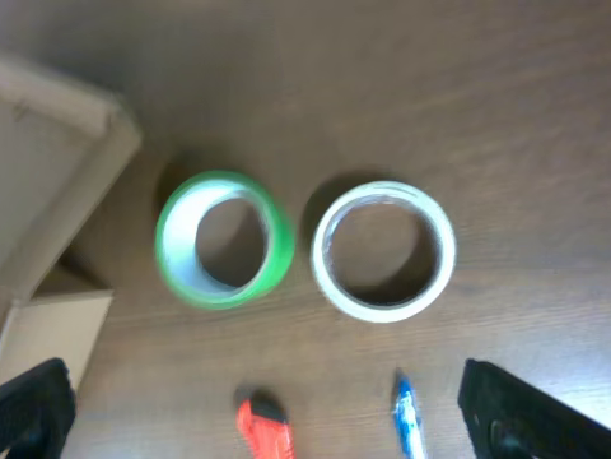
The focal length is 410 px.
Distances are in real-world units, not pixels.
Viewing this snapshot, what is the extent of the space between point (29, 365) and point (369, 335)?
24.0 centimetres

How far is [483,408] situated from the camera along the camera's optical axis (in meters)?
0.090

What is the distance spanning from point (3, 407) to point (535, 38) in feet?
1.160

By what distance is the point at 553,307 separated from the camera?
286 millimetres

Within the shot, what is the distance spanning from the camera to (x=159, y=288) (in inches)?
13.19

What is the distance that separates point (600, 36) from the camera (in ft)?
0.959

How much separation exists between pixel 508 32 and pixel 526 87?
0.138ft

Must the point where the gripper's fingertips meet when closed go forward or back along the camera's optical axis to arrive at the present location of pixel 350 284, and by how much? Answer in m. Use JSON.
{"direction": "forward", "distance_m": 0.215}

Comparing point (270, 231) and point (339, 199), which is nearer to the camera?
point (270, 231)

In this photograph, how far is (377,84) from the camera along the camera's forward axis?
316 millimetres

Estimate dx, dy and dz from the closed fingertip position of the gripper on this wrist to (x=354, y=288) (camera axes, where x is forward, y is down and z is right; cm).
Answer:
(21.4, 0.9, 4.4)

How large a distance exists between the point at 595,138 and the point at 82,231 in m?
0.400

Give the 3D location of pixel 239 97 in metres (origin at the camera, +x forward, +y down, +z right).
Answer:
(0.334, -0.108, -0.054)

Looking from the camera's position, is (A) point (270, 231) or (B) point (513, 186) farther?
(B) point (513, 186)

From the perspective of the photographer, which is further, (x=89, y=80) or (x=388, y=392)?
(x=89, y=80)

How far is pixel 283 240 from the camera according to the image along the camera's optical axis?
0.919ft

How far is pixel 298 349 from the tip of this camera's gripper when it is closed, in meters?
0.225

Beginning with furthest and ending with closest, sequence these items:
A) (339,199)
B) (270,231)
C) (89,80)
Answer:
(89,80) → (339,199) → (270,231)

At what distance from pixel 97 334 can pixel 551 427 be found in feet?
1.160

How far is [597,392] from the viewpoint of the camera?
27.9 cm

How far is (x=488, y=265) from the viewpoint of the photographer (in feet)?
0.966

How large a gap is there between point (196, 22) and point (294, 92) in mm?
111

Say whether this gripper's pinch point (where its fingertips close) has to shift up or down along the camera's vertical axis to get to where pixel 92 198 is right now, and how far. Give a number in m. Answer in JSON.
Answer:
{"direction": "up", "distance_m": 0.057}

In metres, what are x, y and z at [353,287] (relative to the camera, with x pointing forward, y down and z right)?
(0.309, 0.043, 0.034)

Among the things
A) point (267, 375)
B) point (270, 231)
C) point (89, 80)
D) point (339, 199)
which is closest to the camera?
point (270, 231)

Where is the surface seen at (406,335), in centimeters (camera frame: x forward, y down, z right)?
(30.0, 7.5, 7.1)

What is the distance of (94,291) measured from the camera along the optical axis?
325mm
